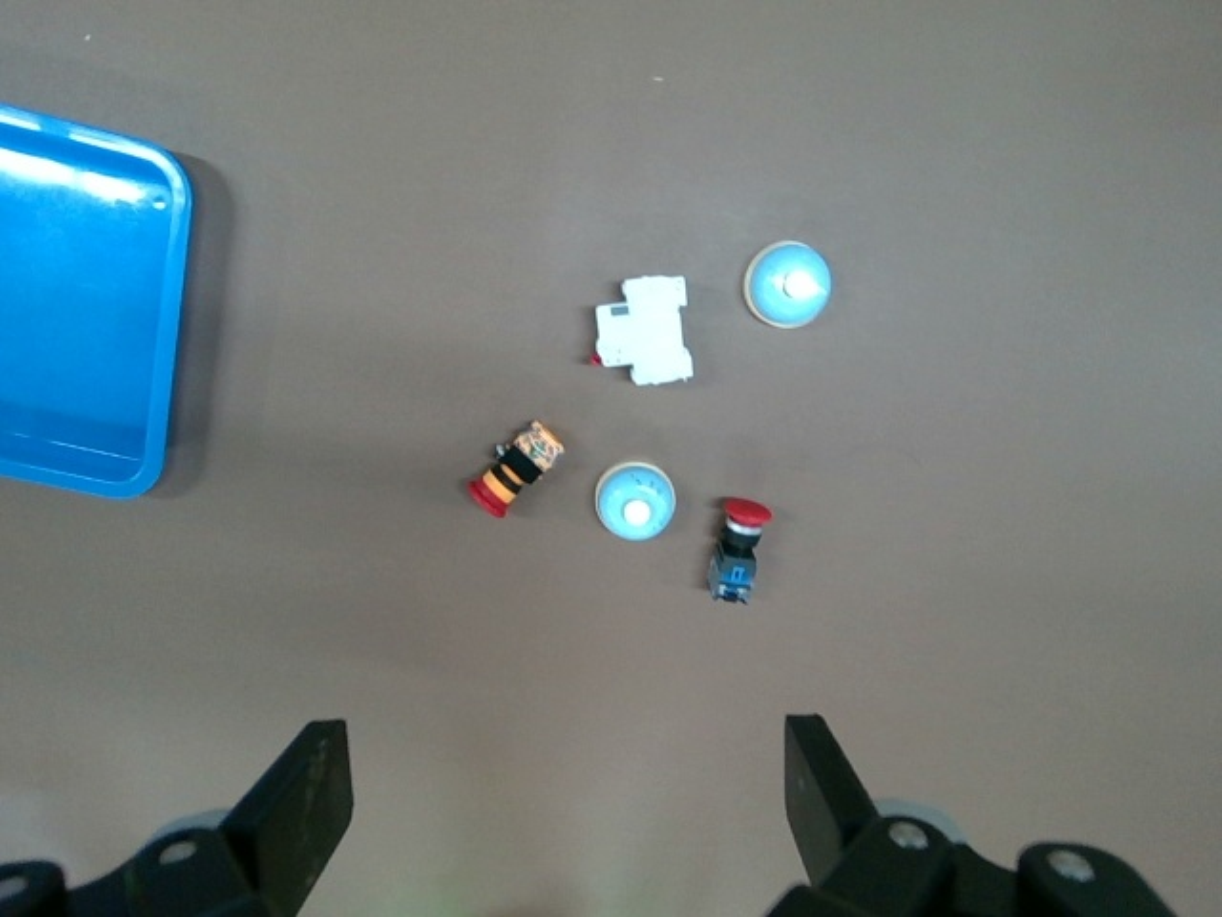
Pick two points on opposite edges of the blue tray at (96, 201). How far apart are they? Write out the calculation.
Real size ≈ 26.2 cm
Opposite edges: (95, 130), (95, 493)
Apparent size = 493 - 130 = 363 px
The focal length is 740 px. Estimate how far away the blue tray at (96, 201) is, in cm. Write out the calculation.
Depth = focal length · real size / apparent size = 740 · 26.2 / 363 = 53.4 cm
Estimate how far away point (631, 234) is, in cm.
56.0
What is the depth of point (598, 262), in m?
0.564
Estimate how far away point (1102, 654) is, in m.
0.644
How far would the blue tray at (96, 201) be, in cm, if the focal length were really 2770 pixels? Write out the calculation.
Depth = focal length · real size / apparent size = 2770 · 26.2 / 363 = 199.9 cm
